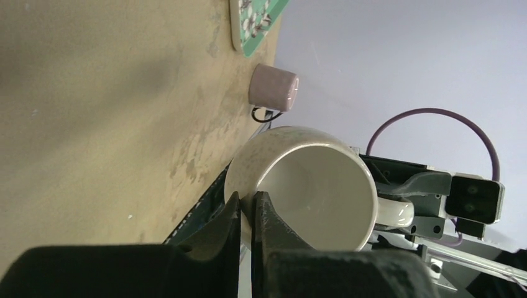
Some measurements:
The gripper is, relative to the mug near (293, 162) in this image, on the left.
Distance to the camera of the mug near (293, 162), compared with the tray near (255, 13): closer.
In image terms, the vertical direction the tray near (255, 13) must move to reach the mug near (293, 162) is down.
